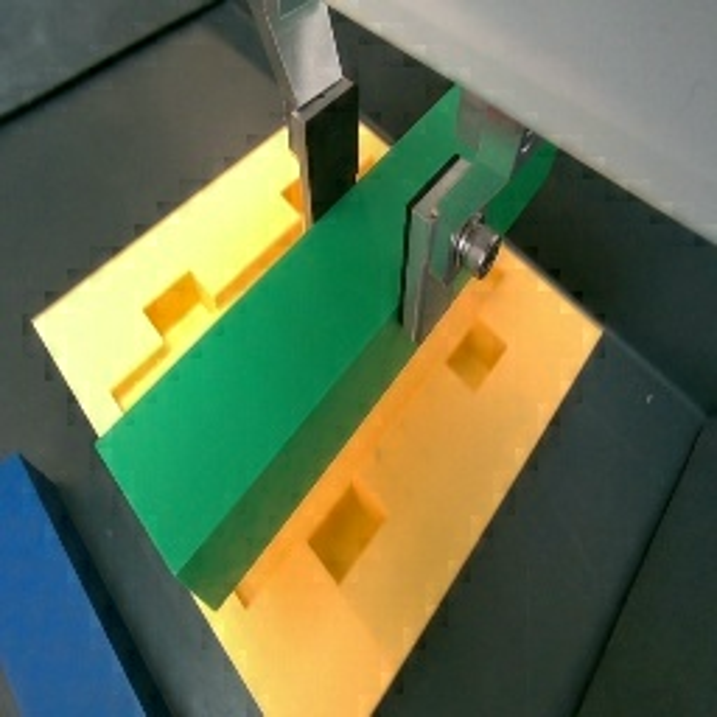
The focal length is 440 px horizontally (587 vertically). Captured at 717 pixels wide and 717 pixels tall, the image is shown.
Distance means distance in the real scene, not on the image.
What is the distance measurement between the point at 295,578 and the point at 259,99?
34.5 cm

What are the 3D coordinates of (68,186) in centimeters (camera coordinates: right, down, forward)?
(-23.3, -10.7, 35.8)

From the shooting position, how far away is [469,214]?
11.4cm

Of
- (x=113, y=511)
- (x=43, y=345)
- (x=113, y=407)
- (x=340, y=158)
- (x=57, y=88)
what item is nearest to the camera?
(x=340, y=158)

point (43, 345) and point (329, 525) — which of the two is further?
point (43, 345)

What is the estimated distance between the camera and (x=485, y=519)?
20.6cm

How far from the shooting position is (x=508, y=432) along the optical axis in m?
0.225

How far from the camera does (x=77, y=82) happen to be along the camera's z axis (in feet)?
1.356

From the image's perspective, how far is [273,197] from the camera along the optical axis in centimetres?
28.6

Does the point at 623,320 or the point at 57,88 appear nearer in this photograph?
the point at 623,320

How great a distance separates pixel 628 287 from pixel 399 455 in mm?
196

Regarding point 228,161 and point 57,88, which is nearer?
point 228,161

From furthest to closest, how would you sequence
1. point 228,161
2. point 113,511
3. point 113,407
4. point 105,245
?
point 228,161 > point 105,245 > point 113,511 > point 113,407

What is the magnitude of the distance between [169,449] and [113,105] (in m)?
0.383

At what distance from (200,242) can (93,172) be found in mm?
170

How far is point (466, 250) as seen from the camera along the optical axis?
0.112 m

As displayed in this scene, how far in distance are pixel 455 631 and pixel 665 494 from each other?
153 millimetres

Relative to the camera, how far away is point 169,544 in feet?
0.361

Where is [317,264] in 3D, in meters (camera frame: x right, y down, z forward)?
(-0.011, -0.024, 0.147)

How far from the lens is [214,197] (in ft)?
0.933

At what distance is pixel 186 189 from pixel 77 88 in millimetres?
158

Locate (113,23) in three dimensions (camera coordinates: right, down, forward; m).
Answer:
(-0.231, -0.244, 0.421)

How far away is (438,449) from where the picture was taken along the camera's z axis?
0.220 m
